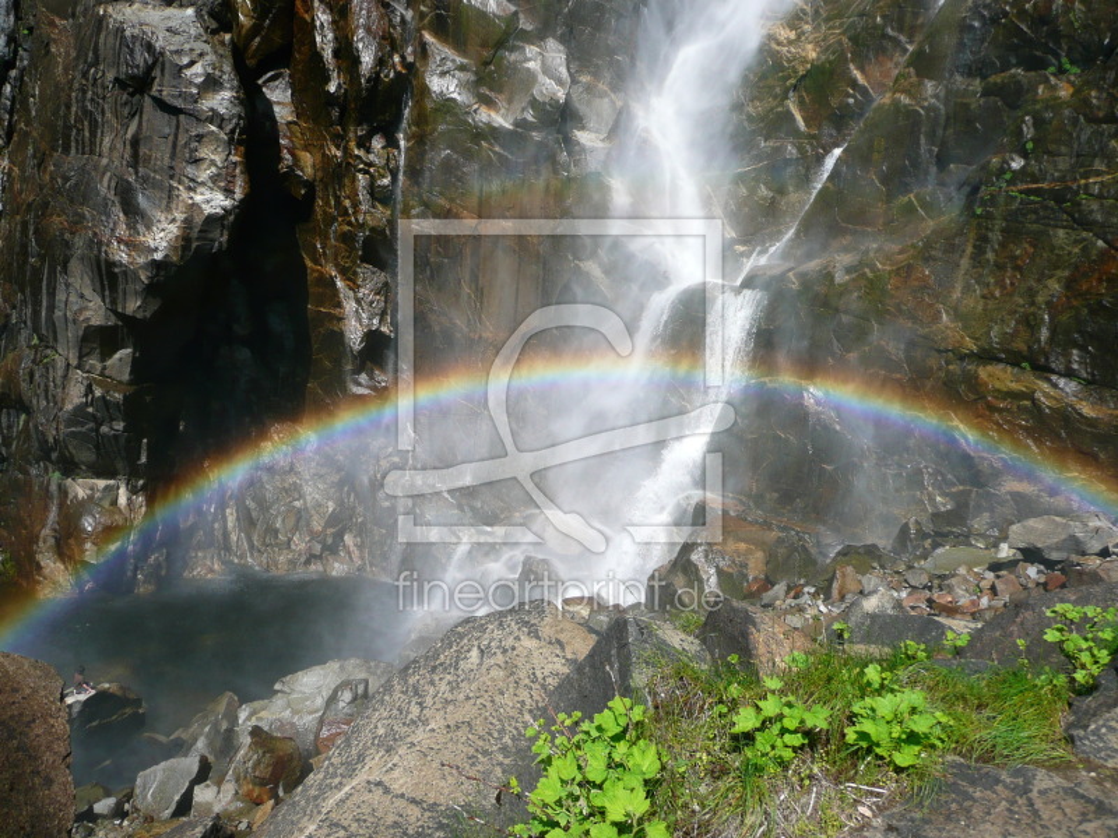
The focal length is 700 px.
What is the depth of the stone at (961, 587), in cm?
726.2
